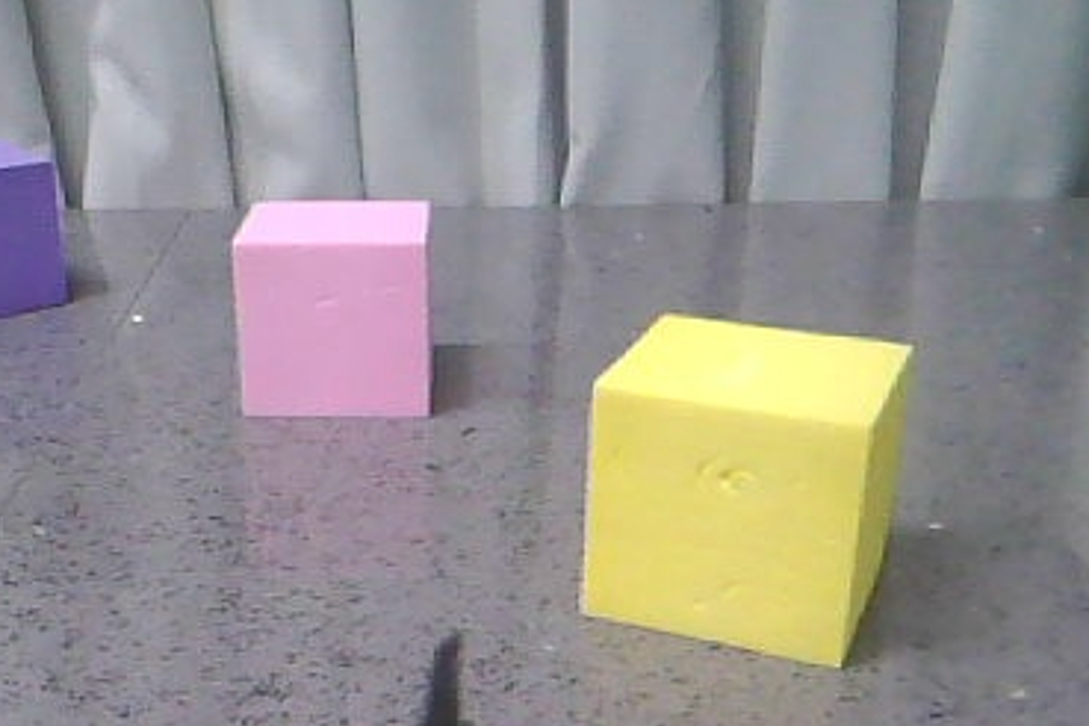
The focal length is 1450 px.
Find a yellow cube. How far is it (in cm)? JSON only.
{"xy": [745, 441], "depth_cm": 32.0}
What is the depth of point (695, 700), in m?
0.317
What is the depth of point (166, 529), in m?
0.401
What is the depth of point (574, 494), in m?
0.421
